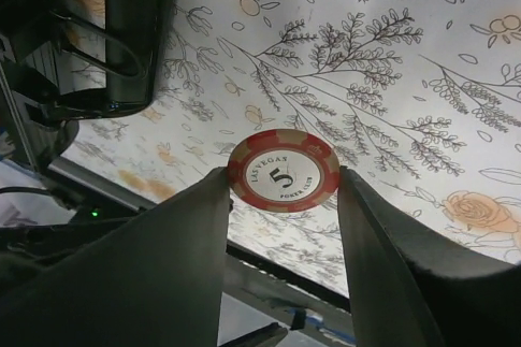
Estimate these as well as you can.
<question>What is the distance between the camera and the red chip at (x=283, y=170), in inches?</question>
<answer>about 5.7 in</answer>
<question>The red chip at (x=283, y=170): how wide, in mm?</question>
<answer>about 38 mm</answer>
